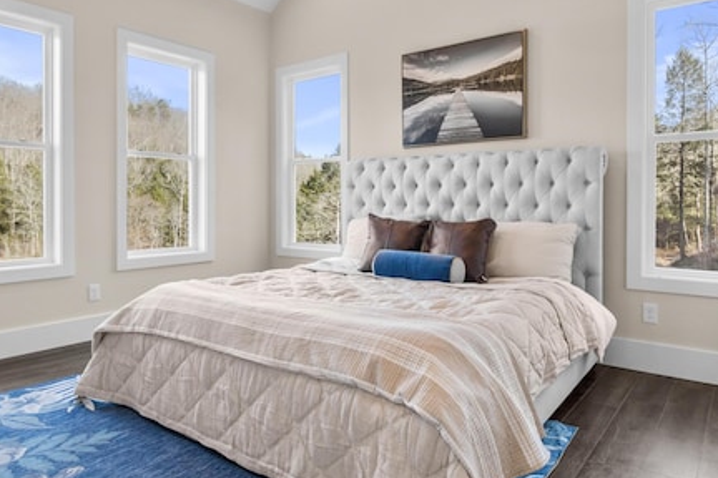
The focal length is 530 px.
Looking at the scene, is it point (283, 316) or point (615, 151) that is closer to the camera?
point (283, 316)

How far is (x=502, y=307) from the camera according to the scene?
7.46ft

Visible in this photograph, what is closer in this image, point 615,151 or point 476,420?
point 476,420

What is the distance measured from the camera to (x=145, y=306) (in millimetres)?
2505

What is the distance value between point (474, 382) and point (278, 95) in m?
4.08

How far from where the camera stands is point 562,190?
348 centimetres

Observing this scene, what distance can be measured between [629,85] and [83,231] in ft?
12.7

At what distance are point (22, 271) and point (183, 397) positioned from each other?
2.05 meters

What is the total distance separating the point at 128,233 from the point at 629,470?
368 centimetres

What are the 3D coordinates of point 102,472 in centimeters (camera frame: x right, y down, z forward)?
(-99, 89, 201)

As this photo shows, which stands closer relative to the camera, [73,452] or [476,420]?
[476,420]

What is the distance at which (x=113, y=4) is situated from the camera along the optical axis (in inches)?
154

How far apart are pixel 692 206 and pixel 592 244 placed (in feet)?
2.05

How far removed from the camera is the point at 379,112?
4455 millimetres

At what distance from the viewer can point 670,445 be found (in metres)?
2.39

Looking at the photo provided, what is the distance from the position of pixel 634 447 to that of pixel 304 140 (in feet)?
12.2

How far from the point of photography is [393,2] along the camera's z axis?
433 cm

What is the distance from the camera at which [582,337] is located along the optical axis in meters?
2.71

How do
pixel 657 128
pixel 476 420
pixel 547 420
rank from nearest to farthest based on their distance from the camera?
1. pixel 476 420
2. pixel 547 420
3. pixel 657 128

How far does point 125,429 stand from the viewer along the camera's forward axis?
2383 millimetres

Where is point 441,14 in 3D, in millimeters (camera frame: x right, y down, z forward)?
(638, -1772, 4091)

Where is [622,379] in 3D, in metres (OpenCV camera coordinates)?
(1.56, 0.83, 3.28)

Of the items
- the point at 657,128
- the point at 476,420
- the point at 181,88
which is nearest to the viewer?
the point at 476,420
